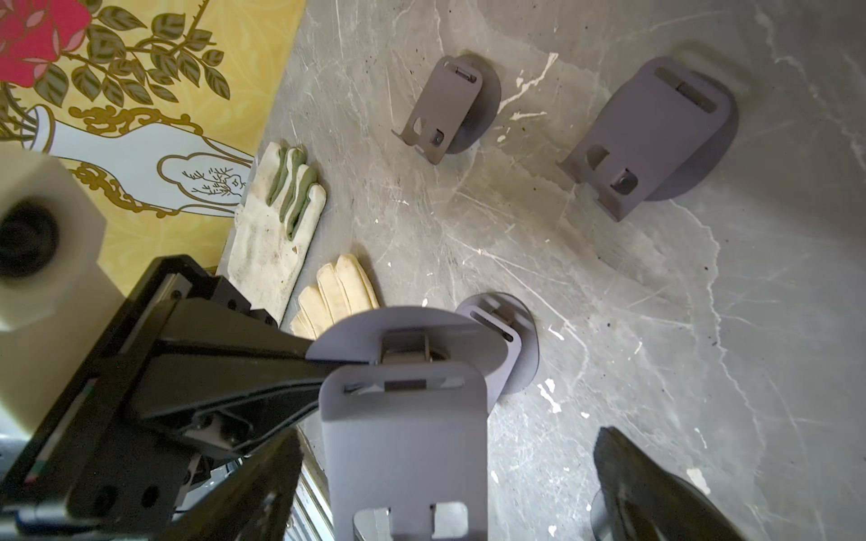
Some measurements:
**How far should the fingers shift up or down, in the wrist frame, to be in line with the grey sheet-metal phone stand at (660, 136)? Answer in m. Reply in plain English.**
0.074 m up in the wrist view.

**Tell me the sideways distance I'd have to cover to line up with the grey sheet-metal phone stand at (660, 136). Answer in m. Reply in plain English.**
0.135 m right, approximately.

